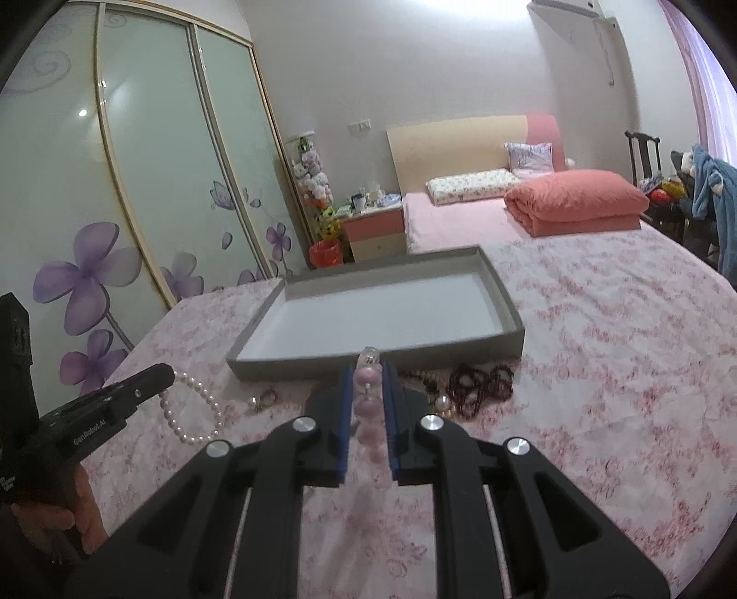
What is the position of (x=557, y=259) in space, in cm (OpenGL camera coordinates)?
(30.1, 6.5, -37.2)

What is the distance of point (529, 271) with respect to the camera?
1.207ft

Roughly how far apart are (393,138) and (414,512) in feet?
7.597

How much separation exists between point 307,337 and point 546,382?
28.8cm

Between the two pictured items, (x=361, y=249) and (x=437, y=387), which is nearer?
(x=437, y=387)

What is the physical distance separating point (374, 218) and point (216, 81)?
1.544m

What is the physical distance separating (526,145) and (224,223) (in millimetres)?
2238

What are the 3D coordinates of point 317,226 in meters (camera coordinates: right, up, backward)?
(-0.413, 0.614, -2.285)

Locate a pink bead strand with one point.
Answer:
[367, 406]

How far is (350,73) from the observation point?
174.4cm

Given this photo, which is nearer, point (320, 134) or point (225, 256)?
point (225, 256)

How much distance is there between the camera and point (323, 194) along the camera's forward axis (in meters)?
2.121

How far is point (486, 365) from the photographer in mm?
251

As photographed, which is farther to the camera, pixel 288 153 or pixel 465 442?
pixel 288 153

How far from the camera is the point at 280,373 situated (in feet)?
0.973

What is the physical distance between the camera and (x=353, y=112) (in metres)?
1.928

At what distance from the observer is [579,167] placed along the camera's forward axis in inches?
71.75

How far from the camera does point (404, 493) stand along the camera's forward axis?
0.553 ft
